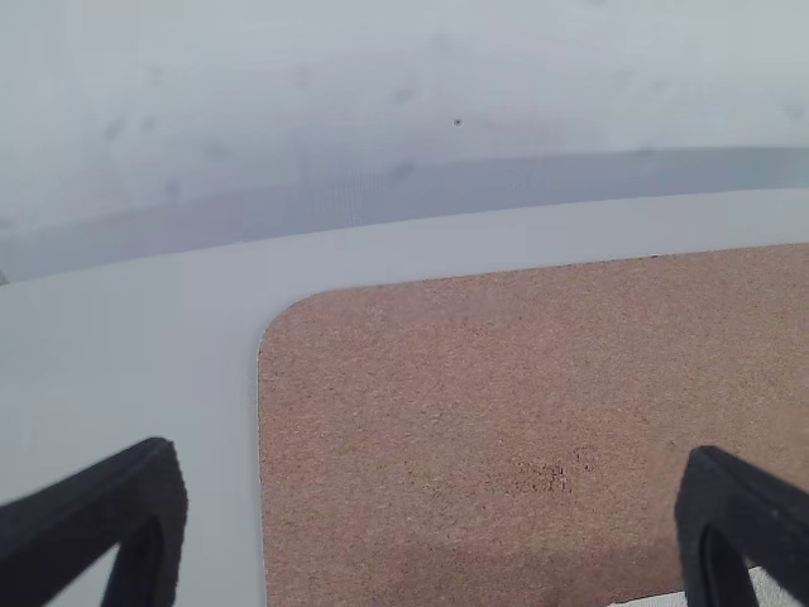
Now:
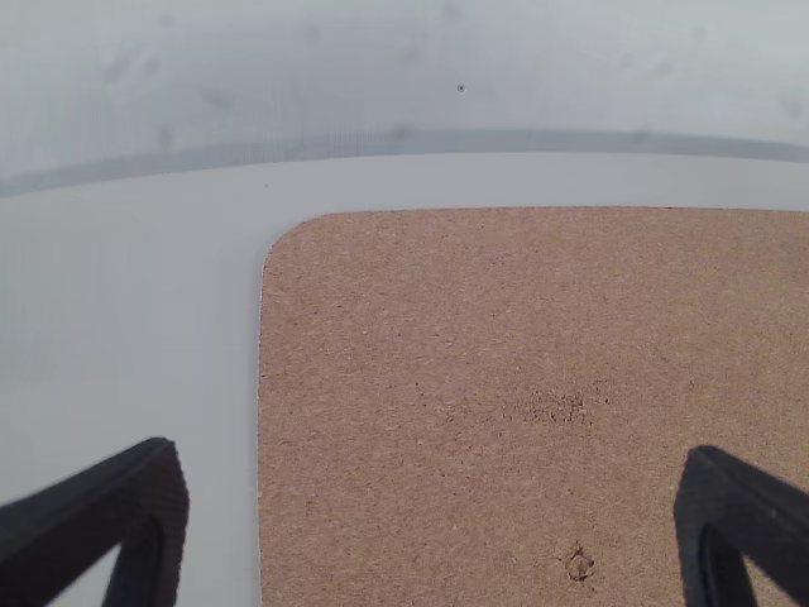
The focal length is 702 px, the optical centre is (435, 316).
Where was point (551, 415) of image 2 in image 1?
[532, 485]
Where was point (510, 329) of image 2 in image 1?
[493, 402]
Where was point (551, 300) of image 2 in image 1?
[534, 368]
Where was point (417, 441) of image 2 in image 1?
[407, 518]
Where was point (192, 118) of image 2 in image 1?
[195, 170]
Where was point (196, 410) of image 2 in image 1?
[205, 494]
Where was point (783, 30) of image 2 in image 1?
[778, 35]
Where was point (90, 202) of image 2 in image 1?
[93, 289]
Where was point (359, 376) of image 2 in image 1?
[351, 457]
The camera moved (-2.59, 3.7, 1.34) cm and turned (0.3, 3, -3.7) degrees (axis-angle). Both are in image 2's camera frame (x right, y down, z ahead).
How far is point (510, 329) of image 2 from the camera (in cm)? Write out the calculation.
Match in image 1: (493, 402)
Lens distortion: small
Without the rotation = (493, 402) rotated by (-0.3, -3, 3.7) degrees = (450, 408)
Parallax in y = 408 - 329 = 79 px
Pixels from centre = 408 - 316 = 92 px
Depth = (focal length · move down - pixels from centre · move ahead) / parallax = (702 · 3.7 - 92 · 1.34) / 79 = (2597.4 - 123.28) / 79 = 2474.12 / 79 = 31.3 cm
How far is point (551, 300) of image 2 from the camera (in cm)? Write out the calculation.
Match in image 1: (534, 368)
Lens distortion: small
Without the rotation = (534, 368) rotated by (-0.3, -3, 3.7) degrees = (493, 376)
Parallax in y = 376 - 300 = 76 px
Pixels from centre = 376 - 316 = 60 px
Depth = (focal length · move down - pixels from centre · move ahead) / parallax = (702 · 3.7 - 60 · 1.34) / 76 = (2597.4 - 80.4) / 76 = 2517 / 76 = 33.1 cm
